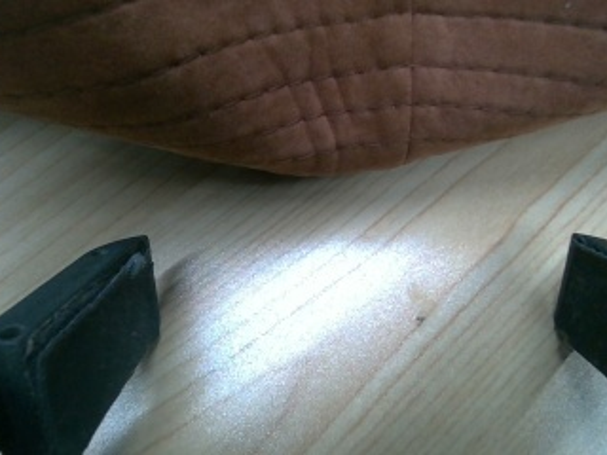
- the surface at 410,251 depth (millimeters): 106
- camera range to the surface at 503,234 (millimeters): 107
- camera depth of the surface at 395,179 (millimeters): 114
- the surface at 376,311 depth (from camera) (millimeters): 100
